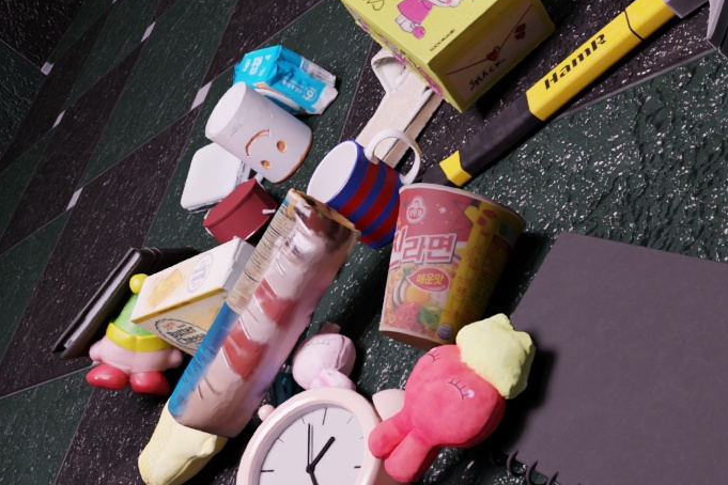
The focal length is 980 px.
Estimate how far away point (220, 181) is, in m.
1.29
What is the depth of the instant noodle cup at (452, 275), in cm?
74.4
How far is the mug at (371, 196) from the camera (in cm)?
91.8
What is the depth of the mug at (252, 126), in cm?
119.3
